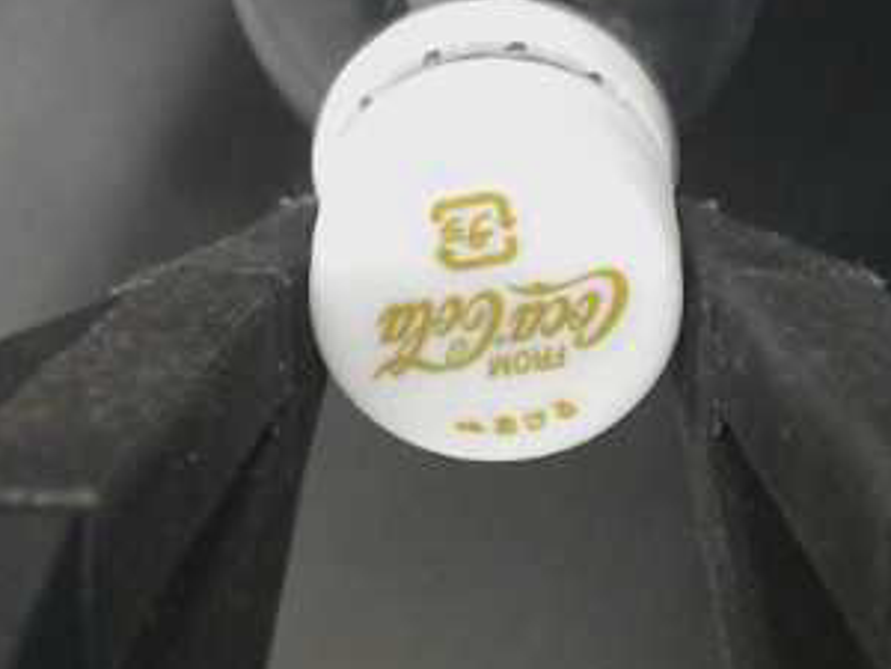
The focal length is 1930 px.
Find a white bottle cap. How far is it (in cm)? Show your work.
Position in the image: (497, 280)
Edges: (316, 228), (675, 228)
Apparent span = 675 - 316 = 359 px
True span ~ 2.7 cm
Distance from the camera = focal length * true span / apparent span = 1930 * 2.7 / 359 = 14.5 cm
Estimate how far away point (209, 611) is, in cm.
12.0
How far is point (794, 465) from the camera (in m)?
0.116
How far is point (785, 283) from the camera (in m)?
0.127
